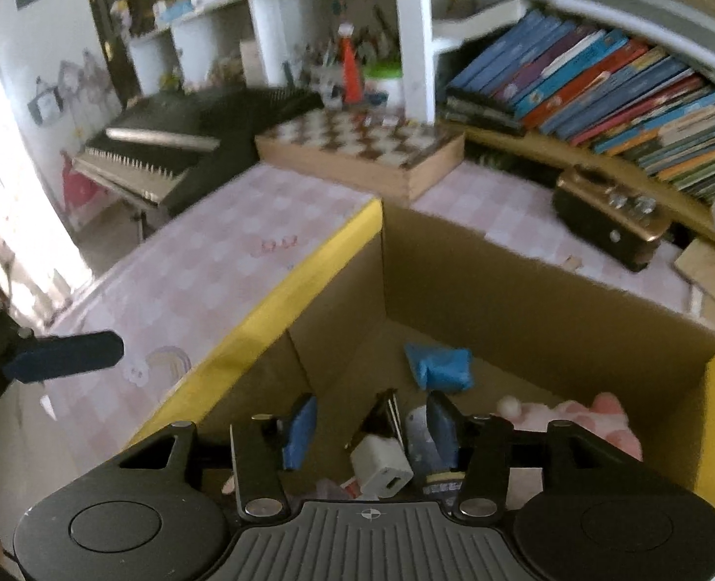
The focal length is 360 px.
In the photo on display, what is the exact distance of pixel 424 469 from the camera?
19.0 cm

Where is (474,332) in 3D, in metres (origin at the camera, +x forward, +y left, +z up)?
(0.245, -0.082, -0.029)

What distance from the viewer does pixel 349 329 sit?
25.3 centimetres

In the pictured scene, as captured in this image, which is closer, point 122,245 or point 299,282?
point 299,282

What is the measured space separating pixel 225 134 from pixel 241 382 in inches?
21.68

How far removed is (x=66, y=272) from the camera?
5.305ft

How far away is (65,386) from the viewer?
11.58 inches

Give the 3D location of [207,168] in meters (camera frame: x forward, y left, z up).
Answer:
(0.527, 0.238, 0.196)

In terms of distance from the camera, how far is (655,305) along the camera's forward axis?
0.14 meters

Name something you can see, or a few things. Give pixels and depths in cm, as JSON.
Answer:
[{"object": "white charger", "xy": [381, 467], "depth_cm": 18.1}, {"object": "chessboard", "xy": [362, 146], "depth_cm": 44.9}, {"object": "box", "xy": [543, 288], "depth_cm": 18.4}, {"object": "pink plush toy", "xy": [597, 415], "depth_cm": 16.0}, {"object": "blue packet", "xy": [440, 366], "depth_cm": 23.9}]

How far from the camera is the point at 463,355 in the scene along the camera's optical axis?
0.24m

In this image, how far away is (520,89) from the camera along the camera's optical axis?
0.44m

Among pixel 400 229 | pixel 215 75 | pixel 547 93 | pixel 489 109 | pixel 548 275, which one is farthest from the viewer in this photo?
pixel 215 75

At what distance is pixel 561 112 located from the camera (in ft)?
1.37

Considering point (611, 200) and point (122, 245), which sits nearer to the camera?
point (611, 200)

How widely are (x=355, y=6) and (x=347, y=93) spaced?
0.37 meters

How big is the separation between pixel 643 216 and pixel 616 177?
4.88 inches

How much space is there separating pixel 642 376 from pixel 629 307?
0.05 metres
